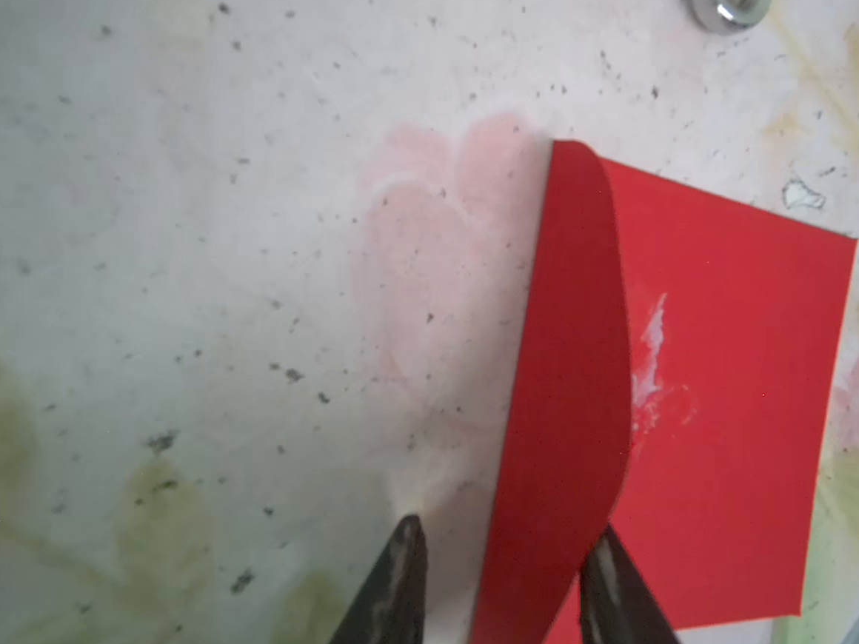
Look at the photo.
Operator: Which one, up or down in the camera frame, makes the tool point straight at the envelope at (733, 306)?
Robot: up
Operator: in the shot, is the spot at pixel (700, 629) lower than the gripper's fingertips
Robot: yes
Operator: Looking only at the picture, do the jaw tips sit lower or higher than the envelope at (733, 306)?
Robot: lower
